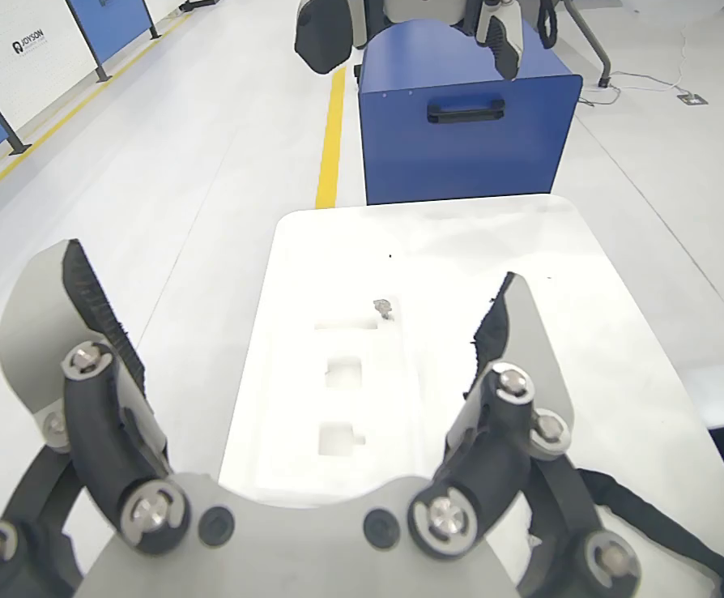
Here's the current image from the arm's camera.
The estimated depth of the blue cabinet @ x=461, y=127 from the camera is 77.3 cm.
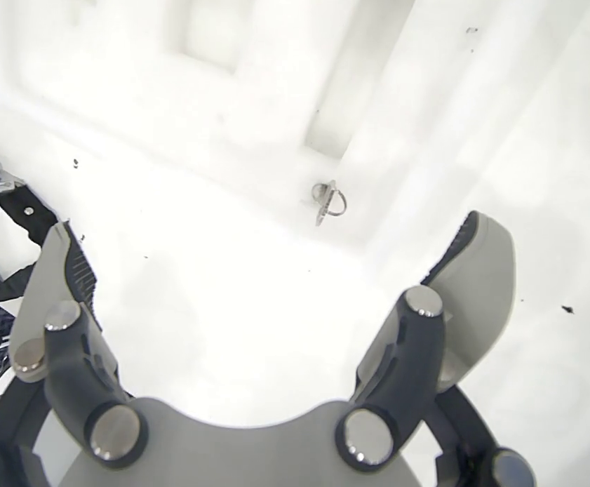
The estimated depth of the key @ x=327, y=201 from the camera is 20.1 cm.
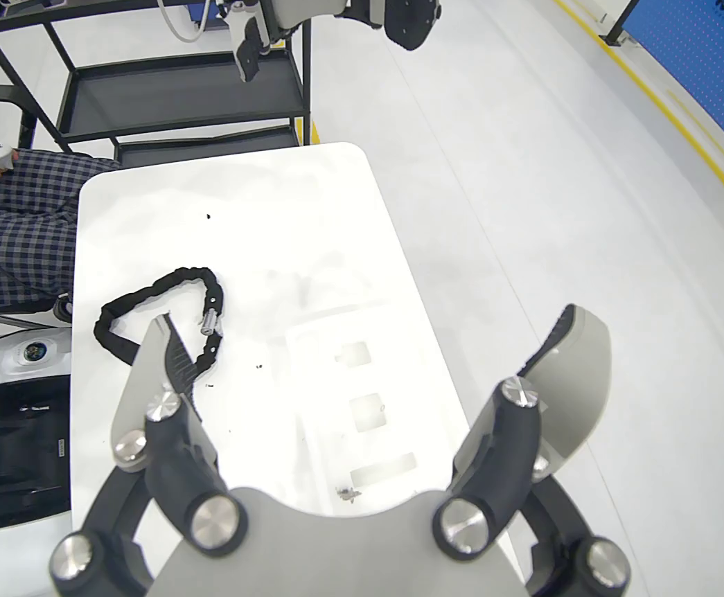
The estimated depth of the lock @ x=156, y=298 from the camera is 55.7 cm.
